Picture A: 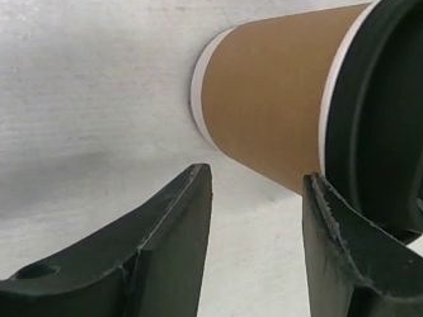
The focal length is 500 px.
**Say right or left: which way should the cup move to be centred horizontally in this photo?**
left

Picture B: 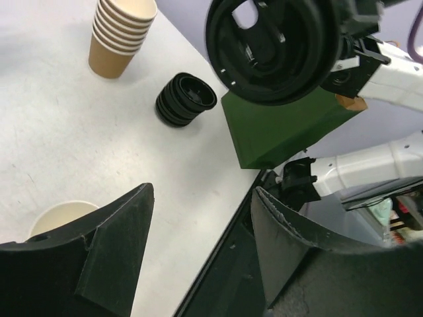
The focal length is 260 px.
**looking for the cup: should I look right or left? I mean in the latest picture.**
left

